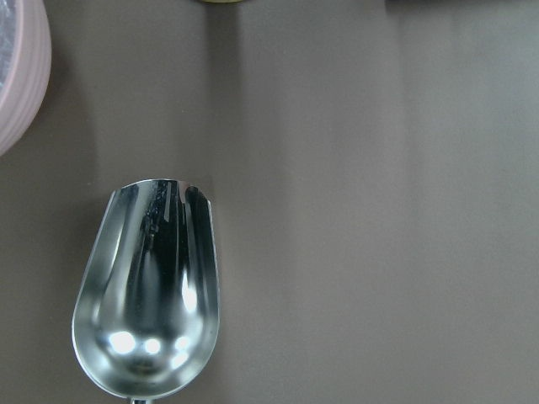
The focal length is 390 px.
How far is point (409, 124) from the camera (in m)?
0.297
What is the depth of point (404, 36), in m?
0.294
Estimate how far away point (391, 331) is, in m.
0.304
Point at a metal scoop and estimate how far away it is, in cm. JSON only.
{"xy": [145, 326], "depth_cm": 25.9}
